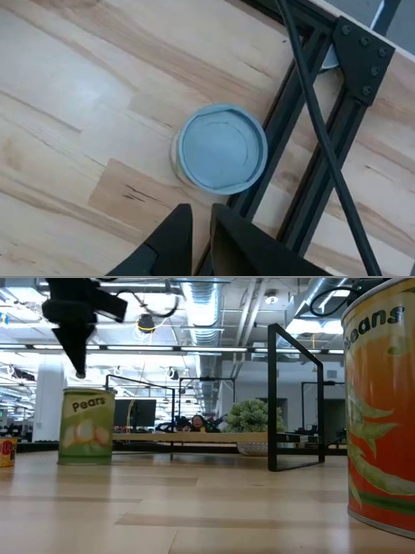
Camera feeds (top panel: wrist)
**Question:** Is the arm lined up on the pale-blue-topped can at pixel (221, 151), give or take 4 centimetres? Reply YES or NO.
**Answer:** YES

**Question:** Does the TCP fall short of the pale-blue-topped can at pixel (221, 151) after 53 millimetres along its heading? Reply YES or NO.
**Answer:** YES

